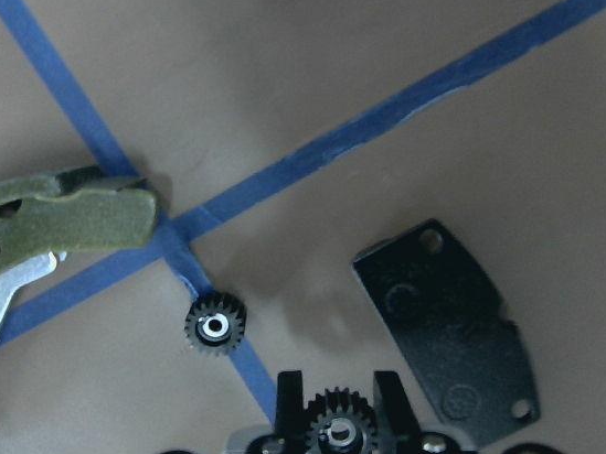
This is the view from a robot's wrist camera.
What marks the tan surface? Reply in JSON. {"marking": "crossing strips of blue tape"}
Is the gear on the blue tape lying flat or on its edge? It is lying flat, with its center hole facing up.
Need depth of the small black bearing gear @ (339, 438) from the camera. The range from the camera to the small black bearing gear @ (339, 438) is 6.0 in.
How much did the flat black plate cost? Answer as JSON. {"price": null, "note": "can't tell from the photo"}
